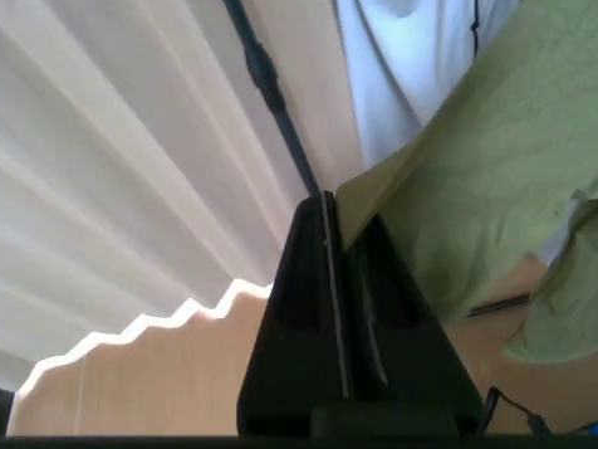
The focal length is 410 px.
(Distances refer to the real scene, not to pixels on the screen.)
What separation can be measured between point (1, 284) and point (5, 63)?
1.997 feet

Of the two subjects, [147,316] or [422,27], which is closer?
[422,27]

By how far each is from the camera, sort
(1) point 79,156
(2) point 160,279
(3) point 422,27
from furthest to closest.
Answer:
(2) point 160,279 > (1) point 79,156 > (3) point 422,27

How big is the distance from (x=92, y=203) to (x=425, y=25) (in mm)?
698

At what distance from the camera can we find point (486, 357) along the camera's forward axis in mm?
1024

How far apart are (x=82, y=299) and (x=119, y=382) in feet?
1.11

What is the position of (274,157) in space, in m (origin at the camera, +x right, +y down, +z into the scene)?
(-0.050, -0.139, 0.849)

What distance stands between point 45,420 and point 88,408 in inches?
6.18

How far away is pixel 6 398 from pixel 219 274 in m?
0.87

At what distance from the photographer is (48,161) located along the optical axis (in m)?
0.73

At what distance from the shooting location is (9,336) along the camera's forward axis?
114.8 cm

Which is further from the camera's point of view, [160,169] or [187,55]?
[160,169]

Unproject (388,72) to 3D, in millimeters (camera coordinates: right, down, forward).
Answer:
(154, -260, 694)

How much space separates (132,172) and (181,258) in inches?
13.29

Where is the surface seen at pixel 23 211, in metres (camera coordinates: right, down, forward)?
(-0.544, -0.025, 0.809)

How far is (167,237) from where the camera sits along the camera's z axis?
988 millimetres

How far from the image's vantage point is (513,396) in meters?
0.96

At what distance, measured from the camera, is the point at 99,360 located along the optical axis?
1.34 m

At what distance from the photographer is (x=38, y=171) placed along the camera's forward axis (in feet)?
2.44

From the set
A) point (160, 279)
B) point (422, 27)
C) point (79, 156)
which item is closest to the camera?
point (422, 27)

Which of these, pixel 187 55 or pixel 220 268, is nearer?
pixel 187 55

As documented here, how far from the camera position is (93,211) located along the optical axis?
2.819 feet

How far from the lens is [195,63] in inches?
25.53
